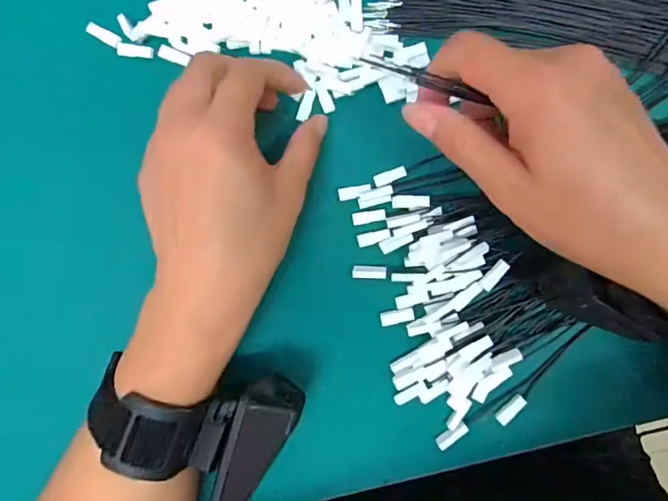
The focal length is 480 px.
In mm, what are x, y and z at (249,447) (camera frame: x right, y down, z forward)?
(-39, 96, 252)

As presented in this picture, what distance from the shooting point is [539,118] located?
168 millimetres

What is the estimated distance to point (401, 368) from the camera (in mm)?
276

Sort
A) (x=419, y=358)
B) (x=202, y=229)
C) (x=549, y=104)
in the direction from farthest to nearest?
(x=419, y=358) > (x=202, y=229) > (x=549, y=104)

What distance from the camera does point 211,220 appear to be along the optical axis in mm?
223

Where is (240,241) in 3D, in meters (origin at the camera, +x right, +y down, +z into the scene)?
(-0.042, -0.005, 0.231)

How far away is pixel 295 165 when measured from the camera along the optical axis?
0.830 feet

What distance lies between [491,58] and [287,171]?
0.116m

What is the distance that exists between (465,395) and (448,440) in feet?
0.088

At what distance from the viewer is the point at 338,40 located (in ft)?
0.896

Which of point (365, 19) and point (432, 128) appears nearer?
point (432, 128)

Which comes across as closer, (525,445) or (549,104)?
(549,104)

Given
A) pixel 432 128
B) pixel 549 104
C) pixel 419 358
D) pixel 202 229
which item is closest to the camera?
pixel 549 104

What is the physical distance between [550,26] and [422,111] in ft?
0.433

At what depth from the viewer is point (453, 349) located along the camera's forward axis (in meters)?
0.272

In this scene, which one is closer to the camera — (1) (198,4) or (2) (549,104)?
(2) (549,104)

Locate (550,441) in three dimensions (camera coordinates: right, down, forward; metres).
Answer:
(0.128, 0.111, 0.278)

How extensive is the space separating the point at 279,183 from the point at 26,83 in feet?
1.956

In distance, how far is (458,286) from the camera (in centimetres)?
26.9

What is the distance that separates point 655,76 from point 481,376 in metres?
0.207

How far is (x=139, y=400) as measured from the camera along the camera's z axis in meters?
0.233

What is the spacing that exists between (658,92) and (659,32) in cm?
3.6

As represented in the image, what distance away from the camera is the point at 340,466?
29.2cm
